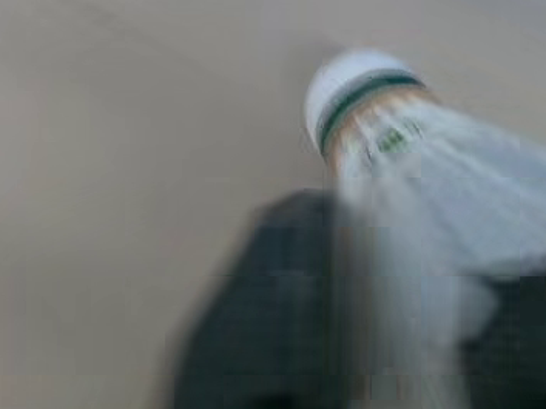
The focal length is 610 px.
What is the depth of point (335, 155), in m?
0.12
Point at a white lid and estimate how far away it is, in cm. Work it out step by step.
Location: (350, 68)
Edge pixels: (305, 118), (387, 55)
Apparent size = sqrt((387 - 305)^2 + (118 - 55)^2) = 103 px
Real size: about 2.1 cm
Depth = focal length * real size / apparent size = 610 * 2.1 / 103 = 12.4 cm
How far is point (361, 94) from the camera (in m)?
0.12
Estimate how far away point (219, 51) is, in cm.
13.5
